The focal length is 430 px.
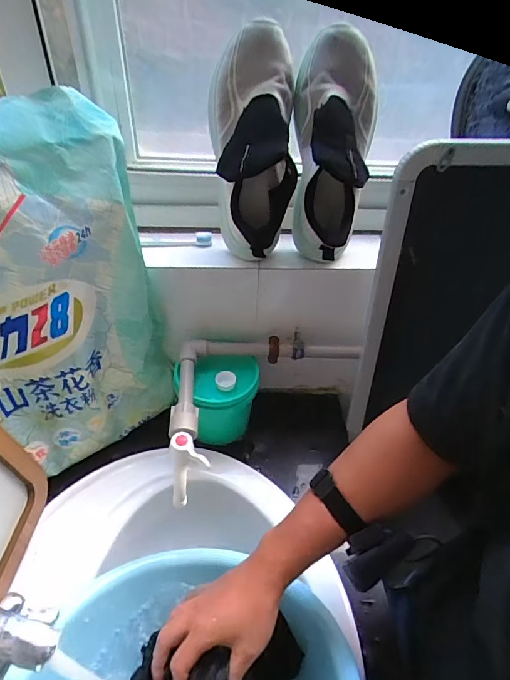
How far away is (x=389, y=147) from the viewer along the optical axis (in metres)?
0.677

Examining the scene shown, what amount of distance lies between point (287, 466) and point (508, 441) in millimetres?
400

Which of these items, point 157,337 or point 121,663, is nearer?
point 121,663

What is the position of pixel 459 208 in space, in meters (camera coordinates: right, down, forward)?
(0.252, -0.163, 0.525)

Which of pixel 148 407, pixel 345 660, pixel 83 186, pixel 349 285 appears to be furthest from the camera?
pixel 148 407

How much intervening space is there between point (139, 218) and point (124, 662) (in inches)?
23.53

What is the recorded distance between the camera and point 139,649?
1.721 feet

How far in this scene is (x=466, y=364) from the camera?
1.165 feet

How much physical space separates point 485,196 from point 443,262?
0.092 m

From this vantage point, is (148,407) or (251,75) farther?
(148,407)

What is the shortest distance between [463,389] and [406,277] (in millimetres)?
258

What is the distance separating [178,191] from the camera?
0.648 meters

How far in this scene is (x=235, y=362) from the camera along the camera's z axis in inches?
25.90

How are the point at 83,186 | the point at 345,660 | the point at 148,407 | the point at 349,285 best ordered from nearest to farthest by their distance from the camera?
the point at 345,660, the point at 83,186, the point at 349,285, the point at 148,407

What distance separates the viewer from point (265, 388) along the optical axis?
2.546ft

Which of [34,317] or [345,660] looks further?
[34,317]

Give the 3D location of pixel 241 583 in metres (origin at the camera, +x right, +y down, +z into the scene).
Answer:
(-0.013, 0.242, 0.422)

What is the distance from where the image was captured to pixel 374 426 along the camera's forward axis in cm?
44.1

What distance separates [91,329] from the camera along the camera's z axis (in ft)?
1.908

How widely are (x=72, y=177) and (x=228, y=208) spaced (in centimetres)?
18.8

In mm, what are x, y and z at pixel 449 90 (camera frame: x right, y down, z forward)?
(298, -382, 653)

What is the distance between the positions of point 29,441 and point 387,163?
0.692 m

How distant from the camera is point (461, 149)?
0.483 m
